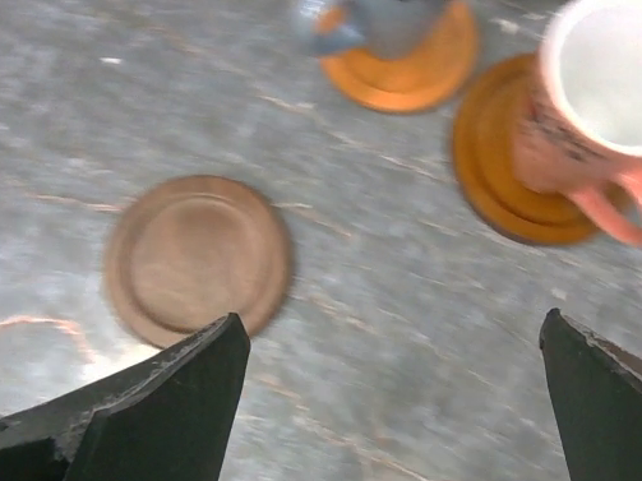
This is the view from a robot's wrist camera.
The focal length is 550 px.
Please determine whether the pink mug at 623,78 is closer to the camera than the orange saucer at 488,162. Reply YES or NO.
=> YES
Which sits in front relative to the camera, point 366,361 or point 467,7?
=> point 366,361
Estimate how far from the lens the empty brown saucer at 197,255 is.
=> approximately 0.287 meters
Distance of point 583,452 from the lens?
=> approximately 0.108 meters
